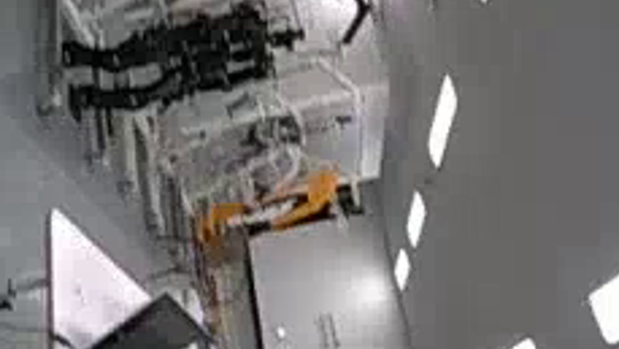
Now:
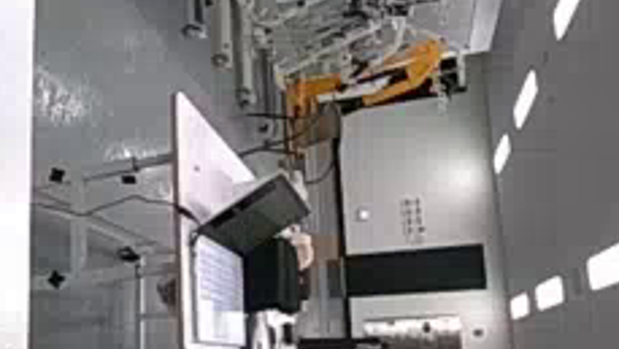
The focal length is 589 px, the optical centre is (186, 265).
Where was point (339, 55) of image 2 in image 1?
[241, 181]
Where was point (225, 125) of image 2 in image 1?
[133, 249]
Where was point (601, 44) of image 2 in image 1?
[472, 168]
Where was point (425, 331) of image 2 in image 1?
out of view
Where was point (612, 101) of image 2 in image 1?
[489, 217]
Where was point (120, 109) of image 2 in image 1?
[16, 234]
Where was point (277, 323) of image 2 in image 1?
out of view
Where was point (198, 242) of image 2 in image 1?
out of view
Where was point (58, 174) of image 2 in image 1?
out of view
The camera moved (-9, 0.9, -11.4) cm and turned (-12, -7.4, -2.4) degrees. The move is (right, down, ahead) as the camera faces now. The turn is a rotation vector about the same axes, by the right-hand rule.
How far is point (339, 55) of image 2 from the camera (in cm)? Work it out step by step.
In image 1: (241, 181)
Lens distortion: small
Corrected for the turn = (241, 181) rotated by (12, 7.4, 2.4) degrees = (331, 50)
Parallax in x = 331 - 339 = -8 px, too small to triangulate
Estimated depth ≈ 523.0 cm
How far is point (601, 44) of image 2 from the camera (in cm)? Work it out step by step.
In image 1: (472, 168)
Lens distortion: small
Corrected for the turn = (472, 168) rotated by (12, 7.4, 2.4) degrees = (602, 37)
Parallax in y = 37 - 44 = -7 px, too small to triangulate
Estimated depth ≈ 444.9 cm
